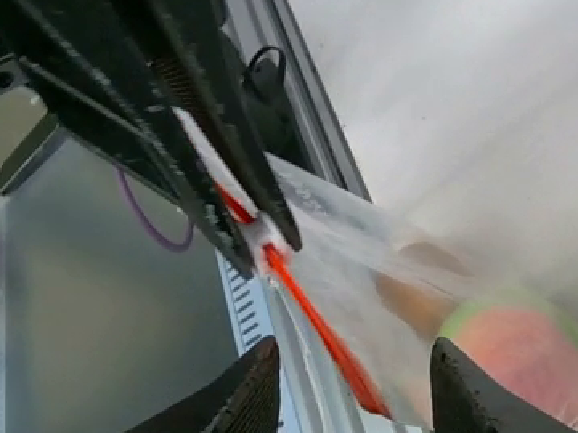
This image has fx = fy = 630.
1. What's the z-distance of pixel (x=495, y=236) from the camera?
Depth: 40.0 centimetres.
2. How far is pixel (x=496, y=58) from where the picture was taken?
The depth is 45.5 centimetres.
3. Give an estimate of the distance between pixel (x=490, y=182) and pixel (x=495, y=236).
About 4.1 centimetres.
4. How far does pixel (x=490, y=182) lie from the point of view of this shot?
Maybe 41.9 centimetres.
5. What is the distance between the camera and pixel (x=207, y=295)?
56.1 centimetres from the camera.
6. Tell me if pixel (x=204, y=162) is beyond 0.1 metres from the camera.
yep
